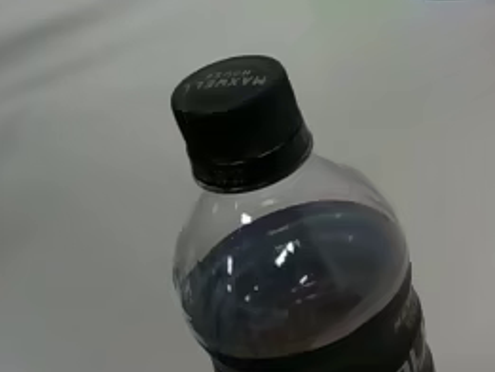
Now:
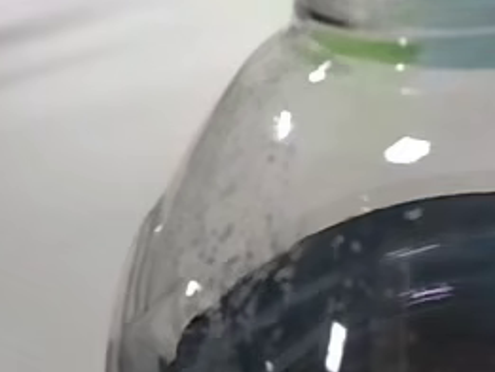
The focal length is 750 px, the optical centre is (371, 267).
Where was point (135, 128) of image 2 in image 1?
hidden
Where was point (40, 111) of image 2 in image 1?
[108, 92]
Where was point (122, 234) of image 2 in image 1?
[177, 190]
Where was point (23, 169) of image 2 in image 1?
[103, 144]
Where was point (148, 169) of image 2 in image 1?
hidden
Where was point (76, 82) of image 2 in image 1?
[132, 65]
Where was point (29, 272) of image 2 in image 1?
[118, 221]
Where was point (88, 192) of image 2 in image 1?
[150, 160]
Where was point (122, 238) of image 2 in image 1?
[177, 193]
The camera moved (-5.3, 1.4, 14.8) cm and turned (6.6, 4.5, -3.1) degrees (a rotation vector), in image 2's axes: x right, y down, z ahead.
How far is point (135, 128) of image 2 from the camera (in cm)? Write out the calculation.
Same point in image 1: hidden, so can't triangulate
Estimated depth: about 45.3 cm
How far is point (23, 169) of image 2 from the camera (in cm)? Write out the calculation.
Same point in image 1: (103, 144)
Lens distortion: small
With the camera's turn undone = (103, 144) rotated by (-6.6, -4.5, 3.1) degrees = (44, 213)
Parallax in y = 213 - 169 = 44 px
Pixels from centre = 213 - 267 = -54 px
Depth = (focal length * move down - pixels from centre * move ahead) / parallax = (750 * 1.4 - (-54) * 14.8) / 44 = (1050 - (-799.2)) / 44 = 1849.2 / 44 = 42.0 cm
